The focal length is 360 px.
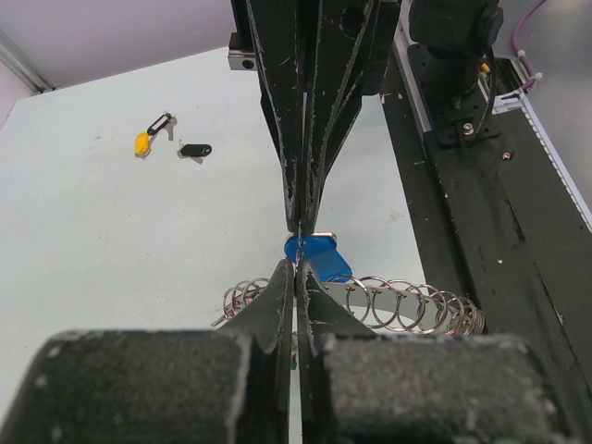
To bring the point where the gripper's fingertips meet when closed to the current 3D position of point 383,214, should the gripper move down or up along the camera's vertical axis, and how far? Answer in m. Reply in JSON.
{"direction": "up", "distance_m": 0.030}

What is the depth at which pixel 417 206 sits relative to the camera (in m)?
0.415

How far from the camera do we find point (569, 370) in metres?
0.292

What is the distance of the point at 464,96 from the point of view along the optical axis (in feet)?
1.499

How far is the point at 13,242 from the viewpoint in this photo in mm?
518

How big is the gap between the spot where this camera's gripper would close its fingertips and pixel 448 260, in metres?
0.273

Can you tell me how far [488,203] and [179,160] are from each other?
0.412 m

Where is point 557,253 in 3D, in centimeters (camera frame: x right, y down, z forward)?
(24.8, 2.8, 34.3)

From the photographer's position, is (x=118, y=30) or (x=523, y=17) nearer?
(x=523, y=17)

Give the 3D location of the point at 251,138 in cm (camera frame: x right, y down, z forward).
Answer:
(-6.9, -12.5, 52.1)

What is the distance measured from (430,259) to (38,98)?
31.31 inches

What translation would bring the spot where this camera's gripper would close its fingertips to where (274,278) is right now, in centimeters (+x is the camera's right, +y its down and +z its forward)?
(-0.6, 0.0, -2.9)

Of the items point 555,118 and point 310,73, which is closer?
point 310,73

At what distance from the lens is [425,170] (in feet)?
1.452

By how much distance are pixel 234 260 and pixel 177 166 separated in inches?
7.50

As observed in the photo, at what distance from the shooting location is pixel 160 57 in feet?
2.457

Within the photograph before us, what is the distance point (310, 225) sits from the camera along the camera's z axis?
0.163m

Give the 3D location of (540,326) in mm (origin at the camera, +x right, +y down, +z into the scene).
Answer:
(213, 89, 315)

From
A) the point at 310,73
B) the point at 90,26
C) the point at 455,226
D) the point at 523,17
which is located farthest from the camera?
the point at 90,26

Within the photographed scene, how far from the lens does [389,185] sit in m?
0.431

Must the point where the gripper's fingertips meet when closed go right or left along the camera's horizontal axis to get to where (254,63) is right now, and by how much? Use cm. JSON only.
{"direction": "left", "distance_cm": 1.9}

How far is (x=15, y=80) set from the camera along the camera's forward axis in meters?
0.740

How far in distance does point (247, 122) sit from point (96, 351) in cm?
53.5

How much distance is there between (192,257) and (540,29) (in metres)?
0.567

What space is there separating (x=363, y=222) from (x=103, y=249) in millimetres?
342

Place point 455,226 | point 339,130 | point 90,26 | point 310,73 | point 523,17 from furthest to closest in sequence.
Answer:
point 90,26, point 523,17, point 455,226, point 339,130, point 310,73

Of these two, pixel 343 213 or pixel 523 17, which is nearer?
pixel 343 213
